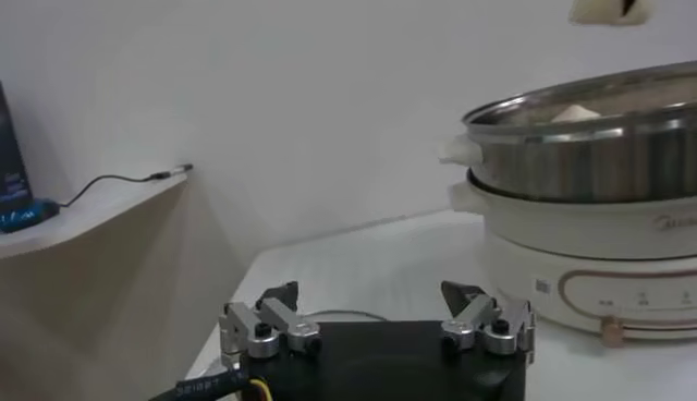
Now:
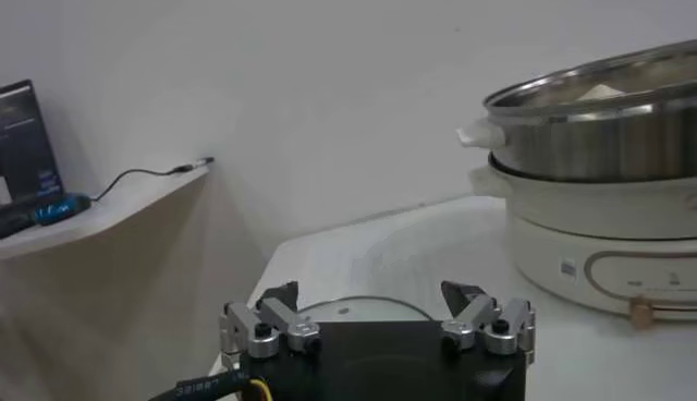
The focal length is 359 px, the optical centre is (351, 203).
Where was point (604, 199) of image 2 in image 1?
[578, 219]
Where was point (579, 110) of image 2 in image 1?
[555, 131]
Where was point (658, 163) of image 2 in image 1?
[628, 186]
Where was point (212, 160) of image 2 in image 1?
[191, 167]
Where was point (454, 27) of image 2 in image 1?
[437, 44]
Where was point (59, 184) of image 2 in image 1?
[26, 189]
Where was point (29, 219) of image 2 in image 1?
out of view
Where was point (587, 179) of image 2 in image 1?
[561, 198]
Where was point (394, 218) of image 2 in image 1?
[375, 230]
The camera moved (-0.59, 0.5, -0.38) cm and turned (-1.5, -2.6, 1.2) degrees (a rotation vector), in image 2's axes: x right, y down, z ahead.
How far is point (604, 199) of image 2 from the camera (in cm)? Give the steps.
Same point in image 1: (578, 219)
Lens distortion: small
With the camera's turn undone = (578, 219) rotated by (1.5, 2.6, -1.2) degrees = (602, 205)
Disparity in y = 205 − 199 = 6 px, too small to triangulate
Depth ≈ 30.9 cm
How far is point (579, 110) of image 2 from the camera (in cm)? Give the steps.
Same point in image 1: (555, 131)
Lens distortion: small
With the camera's turn undone = (555, 131) rotated by (1.5, 2.6, -1.2) degrees = (577, 114)
Disparity in y = 114 − 110 = 4 px, too small to triangulate
Depth ≈ 29.3 cm
